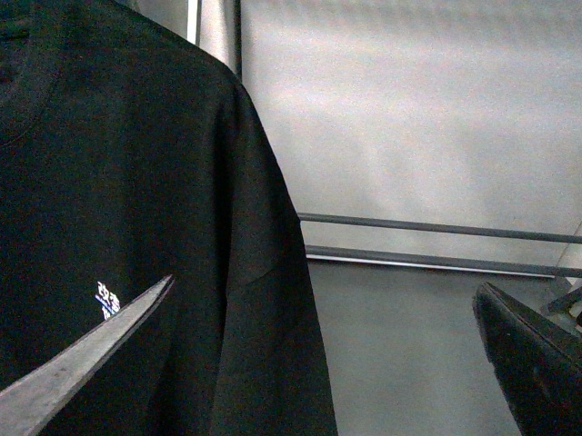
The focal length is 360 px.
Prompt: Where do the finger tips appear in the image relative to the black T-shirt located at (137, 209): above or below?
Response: below

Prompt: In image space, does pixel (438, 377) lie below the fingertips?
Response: yes

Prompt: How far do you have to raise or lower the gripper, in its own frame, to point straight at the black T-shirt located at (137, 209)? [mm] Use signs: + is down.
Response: 33

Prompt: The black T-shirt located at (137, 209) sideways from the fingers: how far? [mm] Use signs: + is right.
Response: -101

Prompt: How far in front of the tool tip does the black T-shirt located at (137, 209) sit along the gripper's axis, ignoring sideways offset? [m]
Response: 0.11

